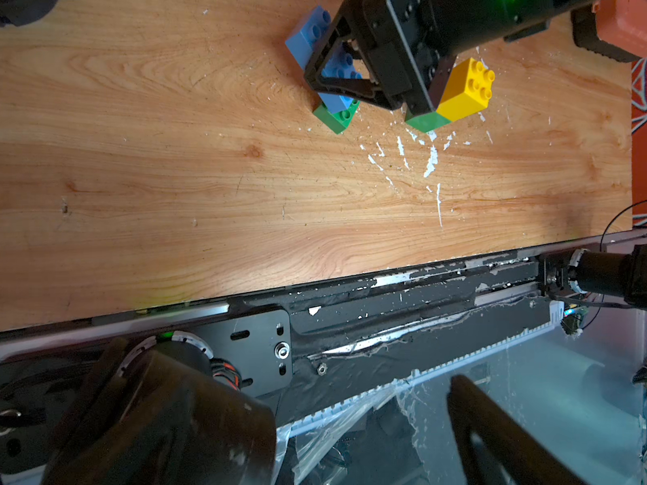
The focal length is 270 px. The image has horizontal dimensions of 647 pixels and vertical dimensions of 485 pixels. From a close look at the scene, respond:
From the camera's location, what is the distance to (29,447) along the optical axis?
0.177 metres

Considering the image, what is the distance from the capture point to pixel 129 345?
197 millimetres

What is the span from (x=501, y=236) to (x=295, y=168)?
0.304 metres

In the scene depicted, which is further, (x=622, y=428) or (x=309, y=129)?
(x=622, y=428)

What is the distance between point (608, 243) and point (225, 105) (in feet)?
2.229

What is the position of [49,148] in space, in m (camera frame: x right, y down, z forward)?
(-0.184, -0.059, 0.176)

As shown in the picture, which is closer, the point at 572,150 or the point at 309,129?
the point at 309,129

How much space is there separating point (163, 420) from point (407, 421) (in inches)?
12.40

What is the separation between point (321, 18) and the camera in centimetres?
21.7

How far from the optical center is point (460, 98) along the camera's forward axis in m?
0.245

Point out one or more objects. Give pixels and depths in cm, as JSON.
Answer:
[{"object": "green brick", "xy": [339, 117], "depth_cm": 24.4}, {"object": "blue brick", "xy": [309, 33], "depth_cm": 20.9}]

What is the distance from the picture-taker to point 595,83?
0.473 metres

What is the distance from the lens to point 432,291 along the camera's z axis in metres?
0.333

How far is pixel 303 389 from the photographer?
26.4 cm

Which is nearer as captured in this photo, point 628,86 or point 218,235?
point 218,235

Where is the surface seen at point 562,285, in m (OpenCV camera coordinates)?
(0.368, 0.062, 0.429)

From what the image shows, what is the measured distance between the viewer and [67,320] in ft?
0.609

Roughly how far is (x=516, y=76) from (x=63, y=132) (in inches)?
20.14
